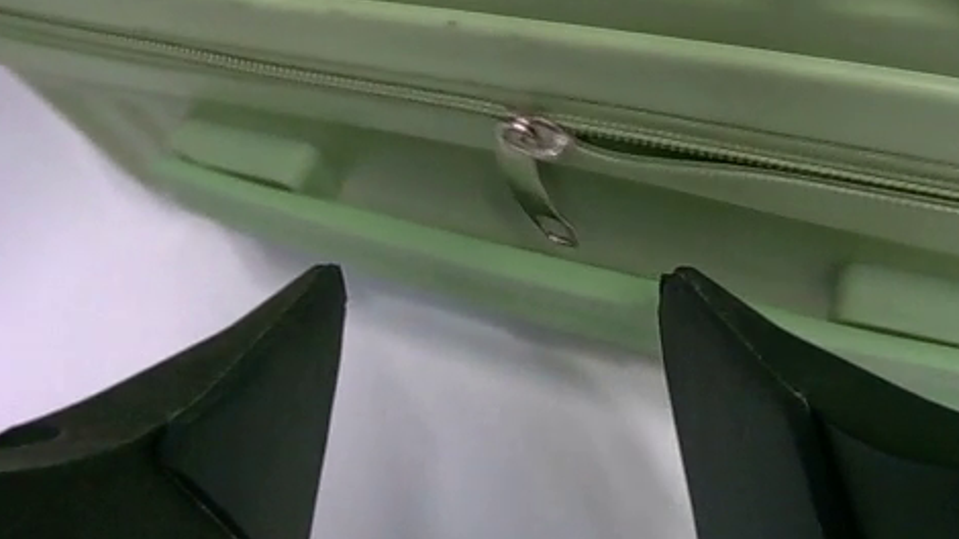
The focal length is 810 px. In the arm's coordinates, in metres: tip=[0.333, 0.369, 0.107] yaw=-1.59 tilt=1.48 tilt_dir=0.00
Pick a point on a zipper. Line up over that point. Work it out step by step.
Zipper: pixel (533, 141)
Going straight down, the gripper lands at: (569, 463)
Gap right in the picture ≈ 0.007 m (as if seen from straight overhead; perspective puts the point's pixel left of the landing spot)
Gap up in the picture ≈ 0.034 m
Picture right, in the arm's axes = (cos(yaw), sin(yaw)) = (cos(-1.59), sin(-1.59)) = (-0.019, -1.000)
Picture up, in the arm's axes = (-sin(yaw), cos(yaw)) = (1.000, -0.019)
Move = gap right · picture right + gap up · picture up = 0.007 · (-0.019, -1.000) + 0.034 · (1.000, -0.019) = (0.034, -0.008) m
Target = tip + move = (0.333, 0.369) + (0.034, -0.008) = (0.367, 0.361) m
Length of the move = √(0.034² + (-0.008)²) = 0.035 m
Lined up before moving (within 0.02 m)? 0.035 ≥ 0.02, so no
